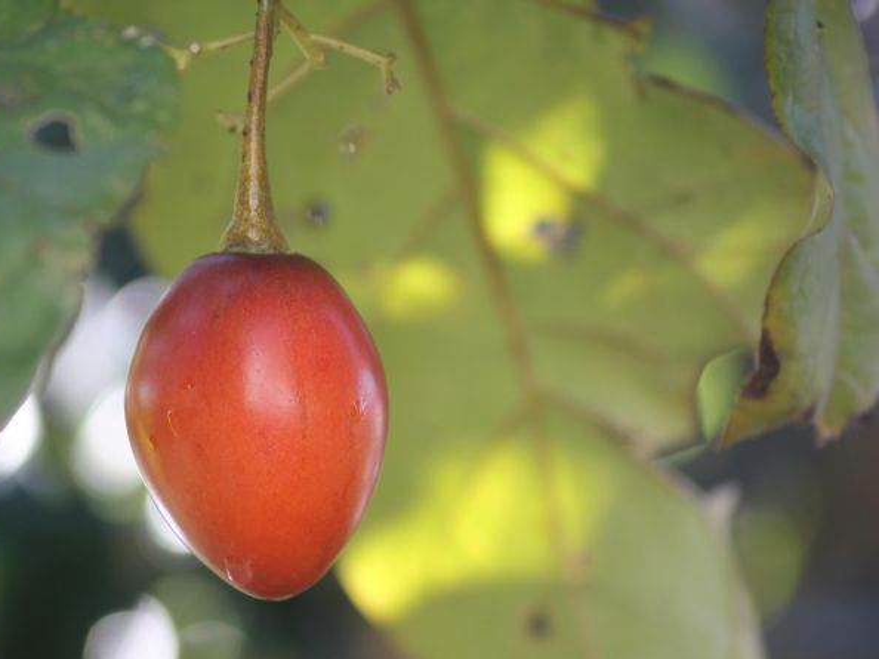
Looking at the red fruit at (259, 416), how wide is it?
About 44 millimetres
What's the camera's distance to the red fruit at (259, 416)?
About 383 millimetres
